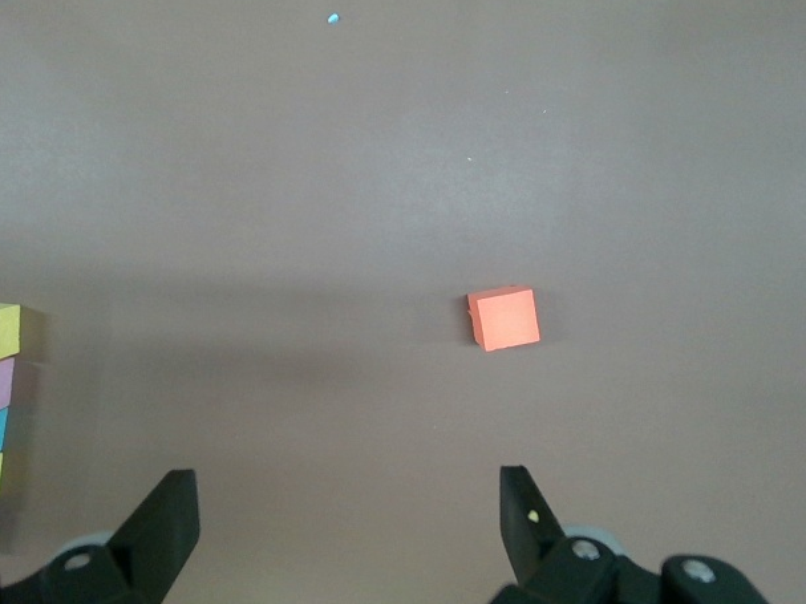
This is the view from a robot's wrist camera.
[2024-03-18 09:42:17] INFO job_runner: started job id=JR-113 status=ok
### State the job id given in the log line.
The job id is JR-113.

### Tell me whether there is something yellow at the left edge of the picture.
Yes, there is a yellow block at the left edge.

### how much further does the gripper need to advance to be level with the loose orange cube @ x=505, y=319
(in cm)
39.5 cm

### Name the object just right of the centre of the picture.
An orange block

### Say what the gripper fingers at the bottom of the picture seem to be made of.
They seem to be made of black plastic with metal screws.

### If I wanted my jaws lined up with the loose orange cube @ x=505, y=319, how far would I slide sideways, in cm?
right 14.6 cm

